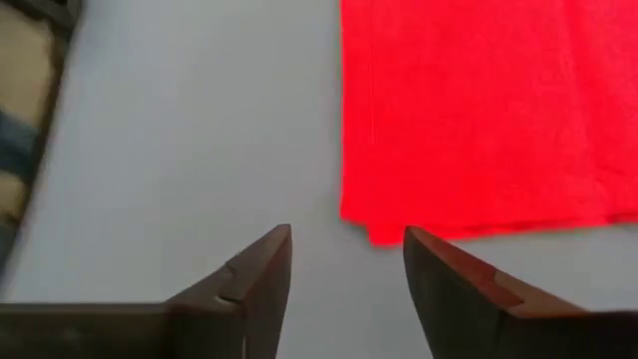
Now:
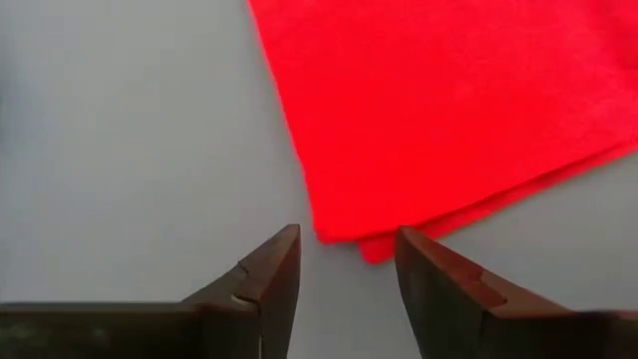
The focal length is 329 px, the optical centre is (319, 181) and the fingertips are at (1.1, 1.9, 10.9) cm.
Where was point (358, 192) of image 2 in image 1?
[385, 193]
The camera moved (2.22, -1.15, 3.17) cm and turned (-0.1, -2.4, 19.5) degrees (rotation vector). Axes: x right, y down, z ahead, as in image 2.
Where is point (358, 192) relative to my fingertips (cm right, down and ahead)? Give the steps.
Same point in image 1: (385, 193)
Lens distortion: small
Without the rotation = (385, 193) rotated by (0.1, 2.4, -19.5) degrees = (399, 167)
Disparity in x = 399 - 358 = 41 px
Pixels from centre = 399 - 319 = 80 px
Depth = (focal length * move right - pixels from centre * move ahead) / disparity = (329 * 2.22 - 80 * 3.17) / 41 = (730.38 - 253.6) / 41 = 476.78 / 41 = 11.6 cm
Right of the camera = (x - centre x) * depth / focal length = (358 - 319) * 11.6 / 329 = 1.4 cm
Down from the camera = (y - centre y) * depth / focal length = (192 - 181) * 11.6 / 329 = 0.4 cm
From the fingertips = (right, down, depth) - fingertips = (1.4, 0.4, 11.6) - (1.1, 1.9, 10.9) = (0.3, -1.5, 0.7) cm
Between the fingers? maybe
